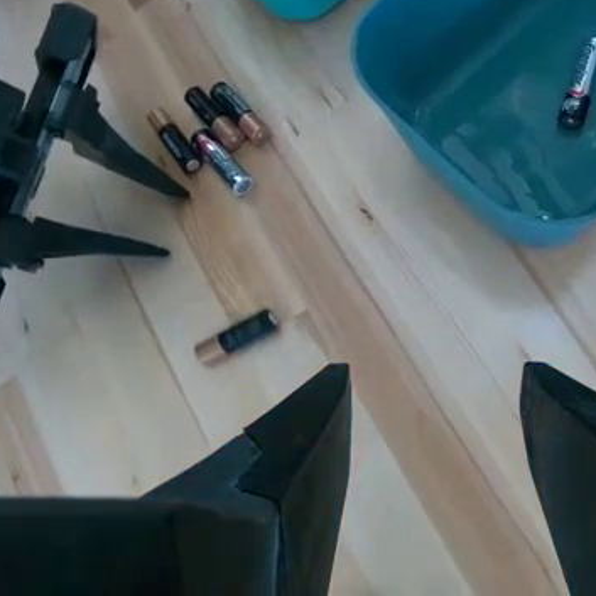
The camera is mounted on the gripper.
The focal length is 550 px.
> When laying out callouts, which side of the copper-topped battery near (228,134), left or right, is nearer the gripper?
A) right
B) left
A
> Drag the lighter teal bin near (465,49) horizontally toward the nearest side edge of the frame. Which of its sides is at the back, right or left?
A) left
B) right
A
